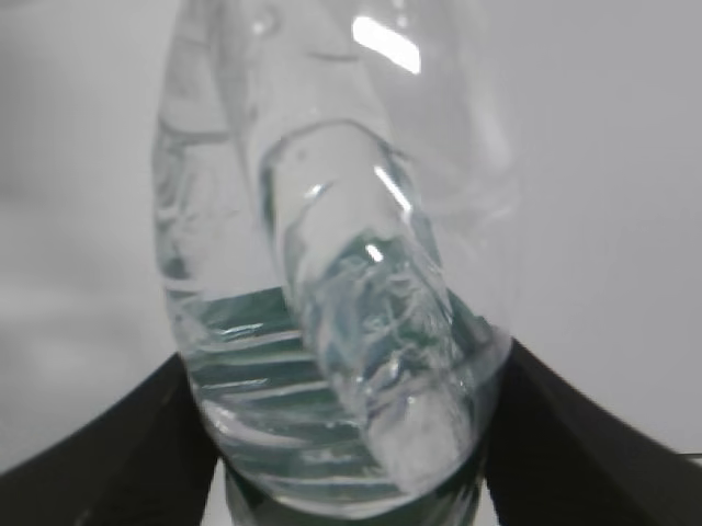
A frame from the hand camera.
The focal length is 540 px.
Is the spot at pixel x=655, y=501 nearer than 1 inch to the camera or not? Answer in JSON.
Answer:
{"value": false}
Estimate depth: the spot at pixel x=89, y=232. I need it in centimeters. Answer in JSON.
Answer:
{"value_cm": 20.9}
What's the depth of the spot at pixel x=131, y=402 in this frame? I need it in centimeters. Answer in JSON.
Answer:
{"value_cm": 8.6}
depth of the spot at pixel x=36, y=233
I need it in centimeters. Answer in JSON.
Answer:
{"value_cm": 18.9}
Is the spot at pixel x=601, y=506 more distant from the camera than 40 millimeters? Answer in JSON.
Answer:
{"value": true}
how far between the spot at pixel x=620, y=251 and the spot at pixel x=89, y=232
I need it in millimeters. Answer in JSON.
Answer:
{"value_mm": 301}
